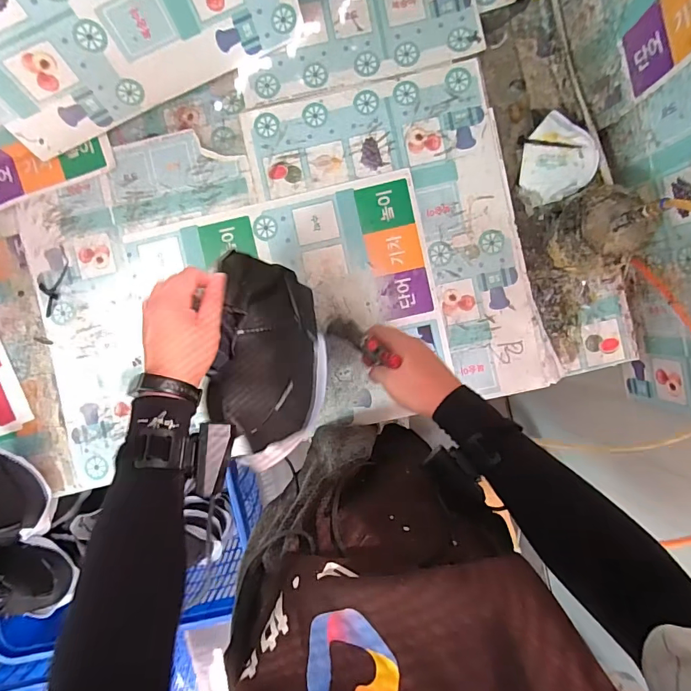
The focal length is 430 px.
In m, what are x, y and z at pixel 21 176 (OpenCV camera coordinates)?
(-0.534, -0.278, 0.703)

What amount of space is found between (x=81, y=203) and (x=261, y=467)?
1.805ft

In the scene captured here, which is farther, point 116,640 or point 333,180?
point 333,180

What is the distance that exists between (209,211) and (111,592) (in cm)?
54.9

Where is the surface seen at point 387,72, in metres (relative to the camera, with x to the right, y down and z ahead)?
(0.068, -0.437, 0.684)

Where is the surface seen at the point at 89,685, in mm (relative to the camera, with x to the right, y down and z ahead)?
(-183, 244, 306)

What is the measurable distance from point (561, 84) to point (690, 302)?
1.277 feet

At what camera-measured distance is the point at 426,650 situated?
9.87 inches

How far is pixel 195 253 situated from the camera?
0.696 metres

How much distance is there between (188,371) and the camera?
43.6cm

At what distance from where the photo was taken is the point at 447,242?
27.10 inches

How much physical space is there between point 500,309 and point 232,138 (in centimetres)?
51.7

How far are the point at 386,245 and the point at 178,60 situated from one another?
1.383ft

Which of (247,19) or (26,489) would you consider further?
(26,489)

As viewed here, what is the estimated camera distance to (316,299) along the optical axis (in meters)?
0.698

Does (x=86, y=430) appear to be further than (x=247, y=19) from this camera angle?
Yes

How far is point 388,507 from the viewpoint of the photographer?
456 millimetres

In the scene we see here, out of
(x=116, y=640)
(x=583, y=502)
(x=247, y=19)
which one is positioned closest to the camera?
(x=116, y=640)

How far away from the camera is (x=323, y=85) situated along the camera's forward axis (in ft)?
2.266

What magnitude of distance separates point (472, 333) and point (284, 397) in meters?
0.348

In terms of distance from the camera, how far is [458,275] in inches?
27.17

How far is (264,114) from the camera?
0.686 metres

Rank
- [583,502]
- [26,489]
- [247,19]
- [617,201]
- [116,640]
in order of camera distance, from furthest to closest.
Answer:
1. [26,489]
2. [247,19]
3. [617,201]
4. [583,502]
5. [116,640]
